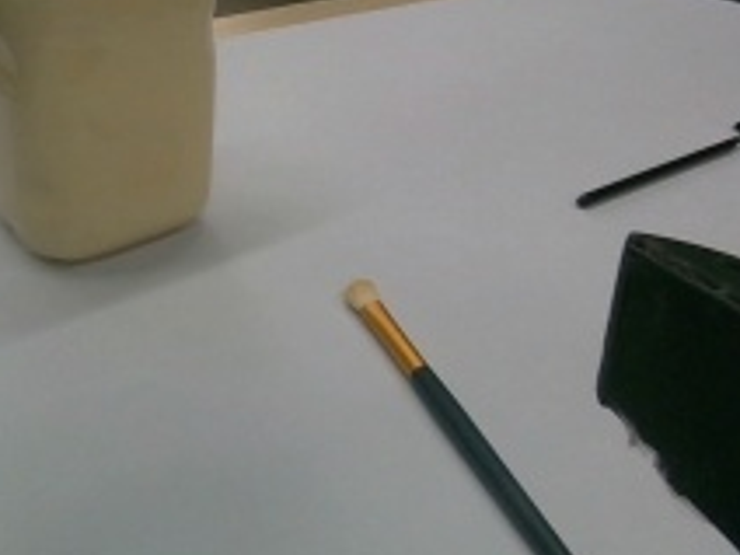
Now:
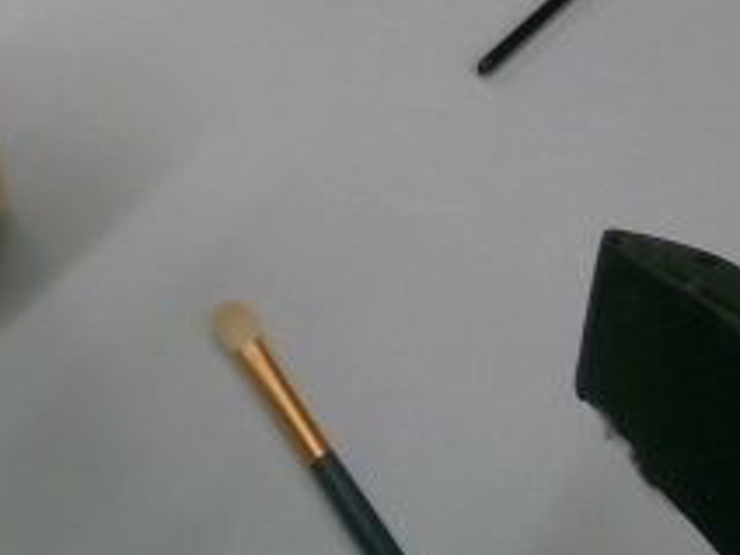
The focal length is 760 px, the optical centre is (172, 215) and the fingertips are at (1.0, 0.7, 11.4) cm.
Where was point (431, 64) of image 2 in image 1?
[538, 196]
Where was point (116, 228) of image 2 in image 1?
[282, 240]
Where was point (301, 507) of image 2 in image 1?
[400, 400]
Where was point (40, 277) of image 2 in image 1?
[219, 256]
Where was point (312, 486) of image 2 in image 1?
[410, 388]
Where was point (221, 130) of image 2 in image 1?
[371, 204]
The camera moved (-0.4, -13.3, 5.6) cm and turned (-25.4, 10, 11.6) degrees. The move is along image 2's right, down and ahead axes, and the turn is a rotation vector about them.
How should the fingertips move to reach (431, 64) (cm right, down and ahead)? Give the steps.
In image 1: (538, 196)
Lens distortion: small
Without the rotation = (538, 196) rotated by (25.4, -10, -11.6) degrees = (375, -223)
Shift in y = -223 - 64 = -287 px
Pixels from centre = -223 - 215 = -438 px
Depth = (focal length * move down - pixels from centre * move ahead) / shift = (760 * (-13.3) - (-438) * 5.6) / (-287) = (-10108 - (-2452.8)) / (-287) = -7655.2 / (-287) = 26.7 cm
Right of the camera = (x - centre x) * depth / focal length = (431 - 172) * 26.7 / 760 = 9.1 cm
Down from the camera = (y - centre y) * depth / focal length = (64 - 215) * 26.7 / 760 = -5.3 cm
From the fingertips = (right, down, depth) - fingertips = (9.1, -5.3, 26.7) - (1.0, 0.7, 11.4) = (8.1, -6.0, 15.3) cm
Between the fingers? no
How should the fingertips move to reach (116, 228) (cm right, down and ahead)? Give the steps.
In image 1: (282, 240)
Lens distortion: small
Without the rotation = (282, 240) rotated by (25.4, -10, -11.6) degrees = (118, -124)
Shift in y = -124 - 228 = -352 px
Pixels from centre = -124 - 215 = -339 px
Depth = (focal length * move down - pixels from centre * move ahead) / shift = (760 * (-13.3) - (-339) * 5.6) / (-352) = (-10108 - (-1898.4)) / (-352) = -8209.6 / (-352) = 23.3 cm
Right of the camera = (x - centre x) * depth / focal length = (116 - 172) * 23.3 / 760 = -1.7 cm
Down from the camera = (y - centre y) * depth / focal length = (228 - 215) * 23.3 / 760 = 0.4 cm
From the fingertips = (right, down, depth) - fingertips = (-1.7, 0.4, 23.3) - (1.0, 0.7, 11.4) = (-2.7, -0.3, 11.9) cm
Between the fingers? no
